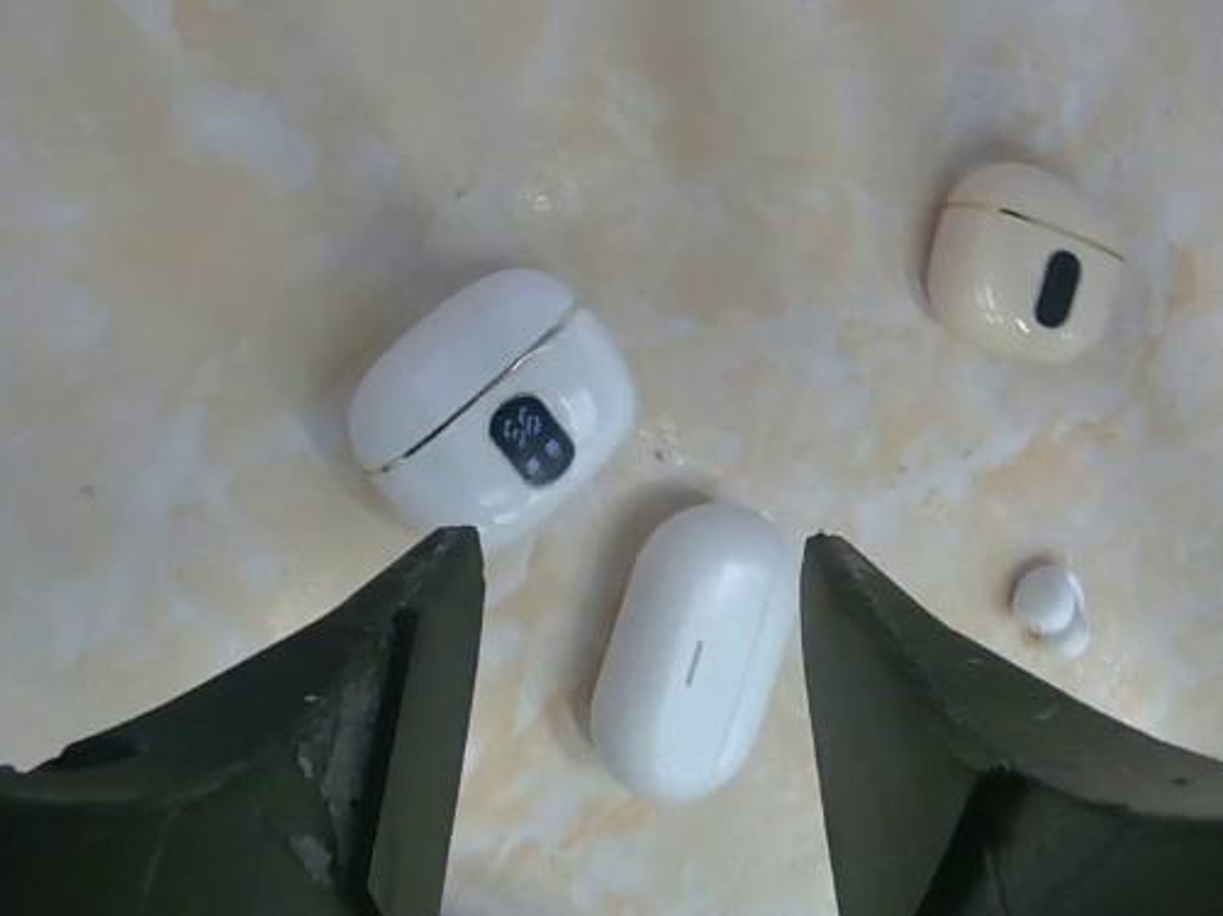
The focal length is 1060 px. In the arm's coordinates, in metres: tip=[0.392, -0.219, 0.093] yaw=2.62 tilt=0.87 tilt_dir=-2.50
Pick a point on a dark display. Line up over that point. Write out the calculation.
Dark display: pixel (532, 439)
Going straight down, the gripper lands at: (503, 501)
Offset right in the picture ≈ 0.005 m
Offset up in the picture ≈ 0.011 m
Picture right, in the arm's axes = (cos(yaw), sin(yaw)) = (cos(2.62), sin(2.62)) = (-0.867, 0.498)
Picture up, in the arm's axes = (-sin(yaw), cos(yaw)) = (-0.498, -0.867)
Move = offset right * picture right + offset up * picture up = 0.005 * (-0.867, 0.498) + 0.011 * (-0.498, -0.867) = (-0.010, -0.007) m
Goal = tip + move = (0.392, -0.219) + (-0.010, -0.007) = (0.382, -0.226) m
Distance to move = sqrt((-0.010)^2 + (-0.007)^2) = 0.012 m
Lined up before the move (within 0.02 m)? 0.012 < 0.02, so yes
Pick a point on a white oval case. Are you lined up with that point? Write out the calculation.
White oval case: pixel (693, 646)
Going straight down, the gripper lands at: (503, 501)
Offset right in the picture ≈ 0.042 m
Offset up in the picture ≈ -0.035 m
Picture right, in the arm's axes = (cos(yaw), sin(yaw)) = (cos(2.62), sin(2.62)) = (-0.867, 0.498)
Picture up, in the arm's axes = (-sin(yaw), cos(yaw)) = (-0.498, -0.867)
Move = offset right * picture right + offset up * picture up = 0.042 * (-0.867, 0.498) + (-0.035) * (-0.498, -0.867) = (-0.019, 0.051) m
Goal = tip + move = (0.392, -0.219) + (-0.019, 0.051) = (0.373, -0.168) m
Distance to move = sqrt((-0.019)^2 + 0.051^2) = 0.054 m
Lined up (within 0.02 m)? 0.054 >= 0.02, so no
